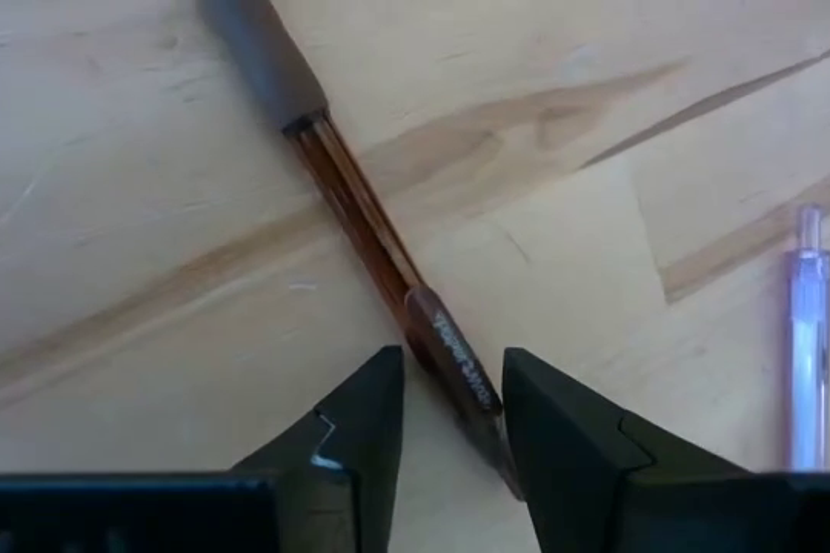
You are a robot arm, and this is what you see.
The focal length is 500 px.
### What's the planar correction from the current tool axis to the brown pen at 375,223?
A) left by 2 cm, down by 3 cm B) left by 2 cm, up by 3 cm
B

